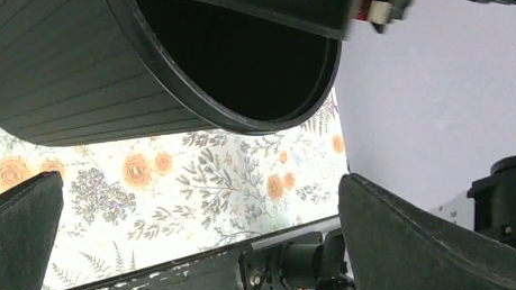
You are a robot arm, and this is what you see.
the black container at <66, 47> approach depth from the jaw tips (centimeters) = 14.7
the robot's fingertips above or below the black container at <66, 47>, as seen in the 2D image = below
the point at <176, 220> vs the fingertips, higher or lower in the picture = lower
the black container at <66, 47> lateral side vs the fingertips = left
